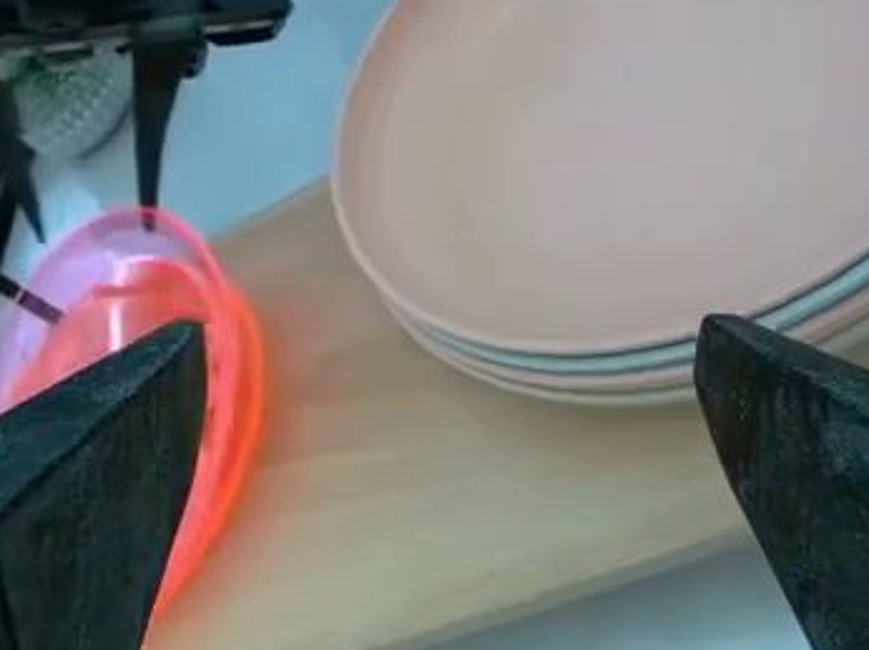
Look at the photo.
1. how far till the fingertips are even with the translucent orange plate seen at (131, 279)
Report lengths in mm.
234 millimeters
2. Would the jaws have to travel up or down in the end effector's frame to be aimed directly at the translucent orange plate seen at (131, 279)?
Down
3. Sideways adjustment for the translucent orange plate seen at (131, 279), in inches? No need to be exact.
Left by 5 inches
